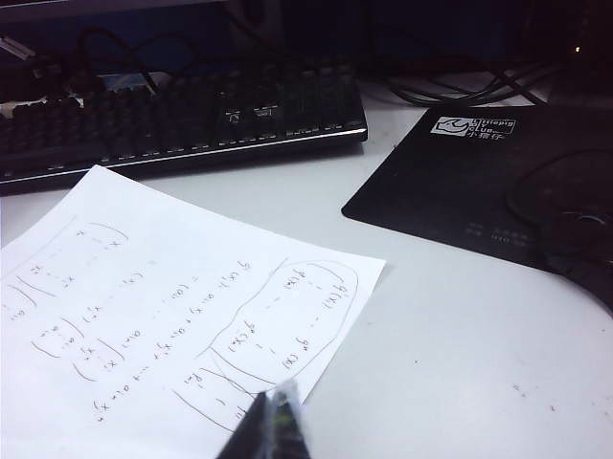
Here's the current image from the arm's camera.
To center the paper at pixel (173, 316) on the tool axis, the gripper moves 83 mm left and 113 mm down.
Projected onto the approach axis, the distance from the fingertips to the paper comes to 145 mm.
